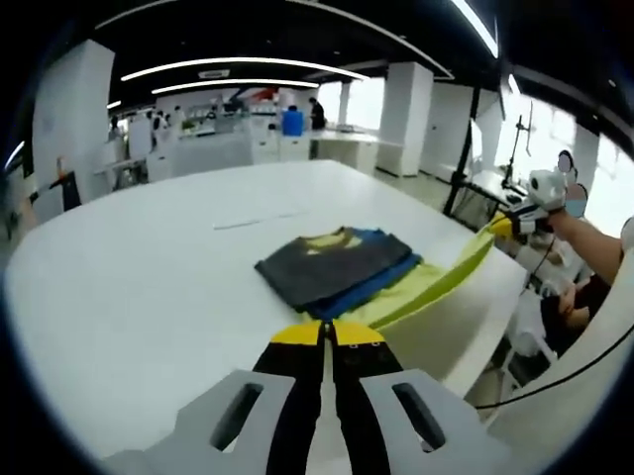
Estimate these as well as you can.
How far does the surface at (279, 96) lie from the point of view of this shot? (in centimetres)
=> 538 centimetres
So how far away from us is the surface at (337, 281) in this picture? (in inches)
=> 14 inches
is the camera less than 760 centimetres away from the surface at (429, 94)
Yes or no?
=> Yes
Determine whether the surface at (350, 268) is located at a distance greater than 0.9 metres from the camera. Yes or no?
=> No
